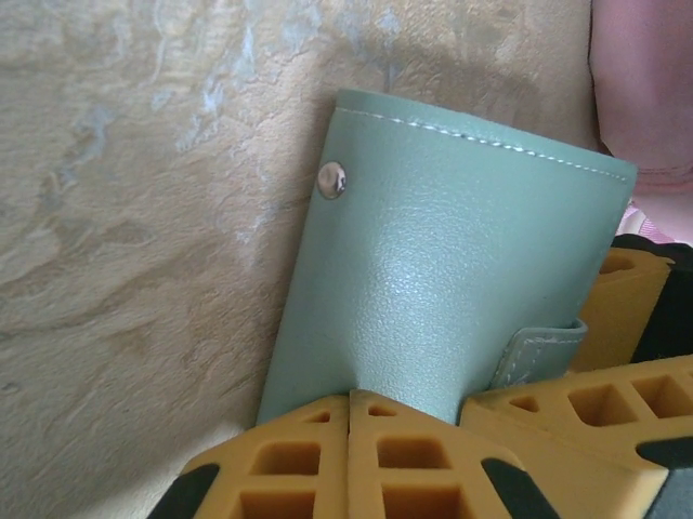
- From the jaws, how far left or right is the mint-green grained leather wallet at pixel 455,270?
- Right by 0.02 metres.
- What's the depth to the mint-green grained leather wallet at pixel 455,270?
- 0.09 metres.
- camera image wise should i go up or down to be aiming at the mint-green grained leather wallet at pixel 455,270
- Up.
